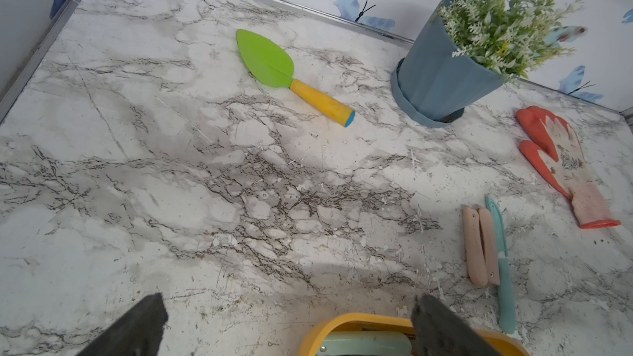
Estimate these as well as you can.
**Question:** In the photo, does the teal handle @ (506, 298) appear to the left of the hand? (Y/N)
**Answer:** N

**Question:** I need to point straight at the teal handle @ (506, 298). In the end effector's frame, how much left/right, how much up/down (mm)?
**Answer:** right: 286 millimetres, then down: 206 millimetres

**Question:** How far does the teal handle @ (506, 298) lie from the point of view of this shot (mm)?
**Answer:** 327 millimetres

